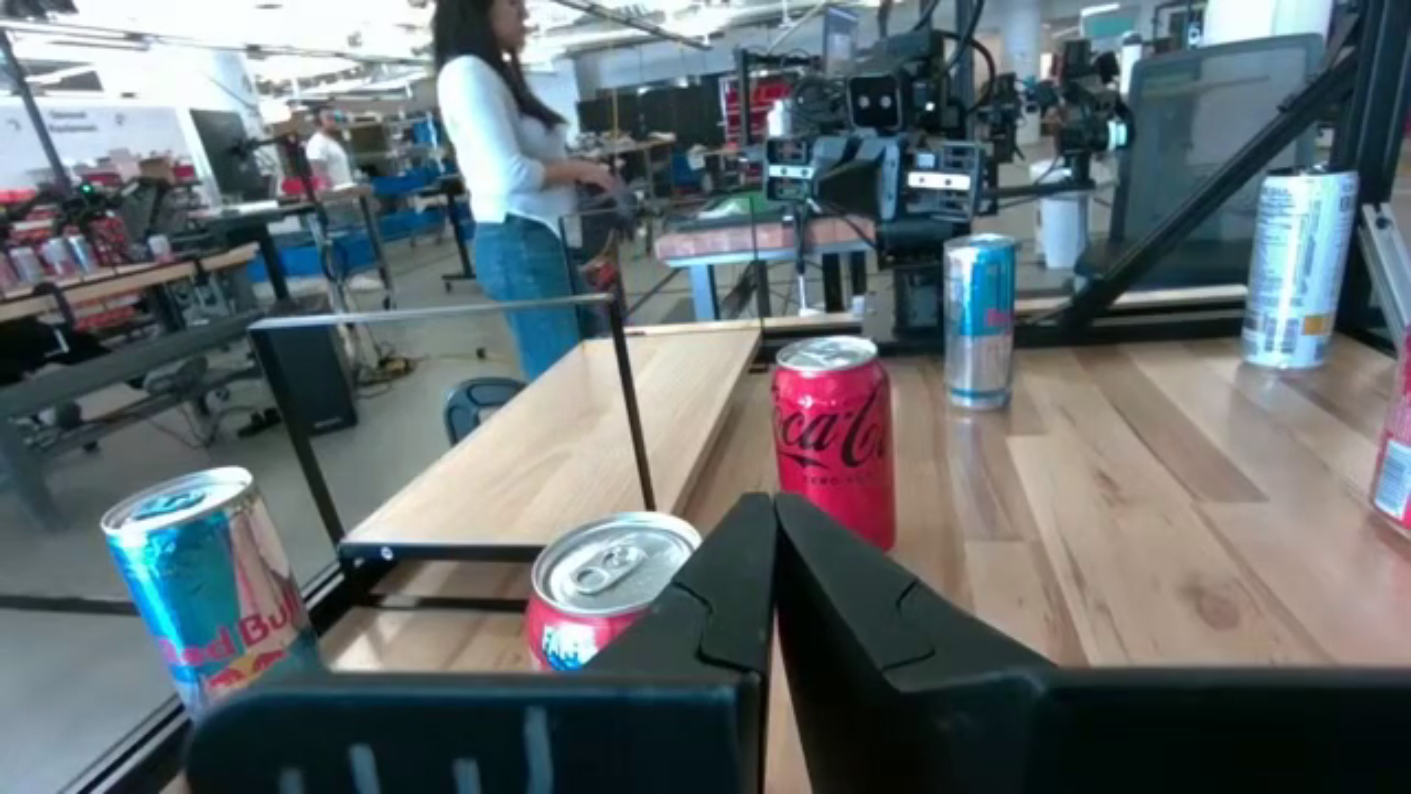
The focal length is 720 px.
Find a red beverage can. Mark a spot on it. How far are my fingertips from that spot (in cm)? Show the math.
Where the fingertips would meet: pixel (776, 528), depth ≈ 11.0 cm
Red beverage can: pixel (605, 570), depth ≈ 21.8 cm
Forward = object depth − fingertip depth = 21.8 − 11.0 = 10.8 cm
Right of the fingertips ≈ -4.2 cm
Down from the fingertips ≈ 3.2 cm
Straight-line distance = √(forward² + right² + down²) = √(10.8² + (-4.2)² + 3.2²) = 12.0 cm
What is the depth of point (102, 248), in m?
2.935
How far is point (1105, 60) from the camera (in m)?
1.589
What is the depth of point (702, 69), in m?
4.495
